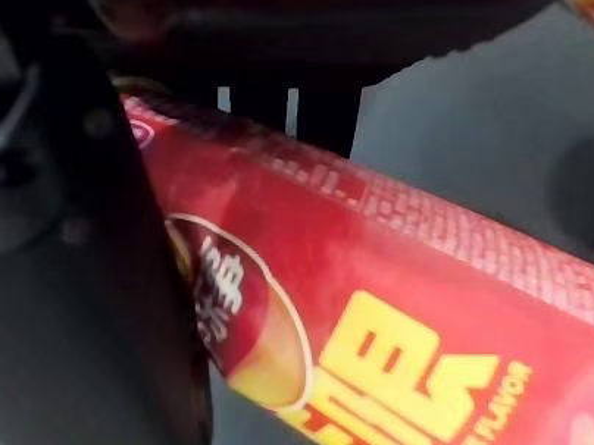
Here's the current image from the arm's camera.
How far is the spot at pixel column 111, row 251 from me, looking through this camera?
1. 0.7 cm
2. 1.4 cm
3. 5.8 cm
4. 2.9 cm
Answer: 3
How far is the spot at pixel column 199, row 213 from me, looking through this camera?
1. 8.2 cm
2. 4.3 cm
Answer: 1
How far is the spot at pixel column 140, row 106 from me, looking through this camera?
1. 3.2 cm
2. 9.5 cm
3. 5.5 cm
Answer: 2
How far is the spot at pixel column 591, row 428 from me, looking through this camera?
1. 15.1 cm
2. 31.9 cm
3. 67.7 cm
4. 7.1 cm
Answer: 4
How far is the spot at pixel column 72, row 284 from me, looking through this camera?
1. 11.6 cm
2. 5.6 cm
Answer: 2
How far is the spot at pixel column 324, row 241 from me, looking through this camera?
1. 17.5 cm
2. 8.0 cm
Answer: 2
